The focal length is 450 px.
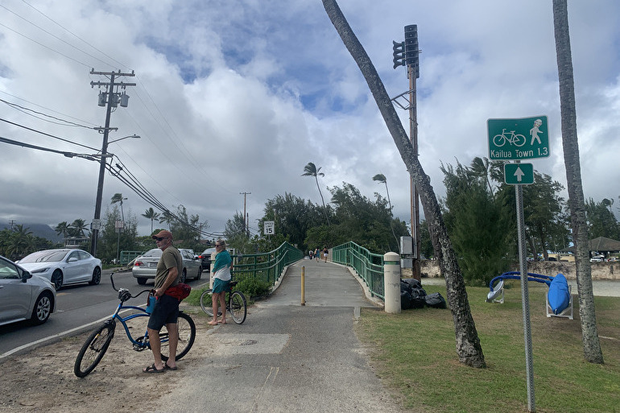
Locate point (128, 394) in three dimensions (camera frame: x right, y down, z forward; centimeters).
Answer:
(-196, 202, 485)

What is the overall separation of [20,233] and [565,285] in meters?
62.1

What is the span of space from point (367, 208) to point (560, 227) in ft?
77.3

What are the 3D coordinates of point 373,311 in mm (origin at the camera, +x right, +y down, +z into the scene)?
(1517, 2512, 10805)

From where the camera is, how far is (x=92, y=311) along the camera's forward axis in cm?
1084

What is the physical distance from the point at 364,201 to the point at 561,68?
51127 millimetres

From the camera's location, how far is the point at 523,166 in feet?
15.6

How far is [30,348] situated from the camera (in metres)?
6.84

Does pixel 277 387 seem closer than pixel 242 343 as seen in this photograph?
Yes

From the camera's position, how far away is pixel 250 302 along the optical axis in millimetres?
11555

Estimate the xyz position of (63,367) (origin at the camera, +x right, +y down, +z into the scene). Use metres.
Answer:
(-3.19, 2.08, 5.82)

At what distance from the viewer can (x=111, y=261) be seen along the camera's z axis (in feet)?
136

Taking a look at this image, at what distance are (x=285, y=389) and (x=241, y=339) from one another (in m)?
2.72

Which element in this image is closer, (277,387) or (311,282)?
(277,387)

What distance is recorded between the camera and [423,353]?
659cm

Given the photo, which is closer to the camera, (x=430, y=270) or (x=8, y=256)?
(x=430, y=270)

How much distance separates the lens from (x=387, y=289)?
1084 cm

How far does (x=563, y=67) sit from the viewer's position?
7.52 meters

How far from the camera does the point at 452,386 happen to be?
5.10 meters

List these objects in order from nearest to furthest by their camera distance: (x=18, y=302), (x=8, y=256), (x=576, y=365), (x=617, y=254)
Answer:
(x=576, y=365) < (x=18, y=302) < (x=8, y=256) < (x=617, y=254)

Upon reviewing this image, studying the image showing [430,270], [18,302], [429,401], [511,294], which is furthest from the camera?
[430,270]

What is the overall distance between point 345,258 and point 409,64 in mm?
11694

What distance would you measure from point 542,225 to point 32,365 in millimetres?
39298
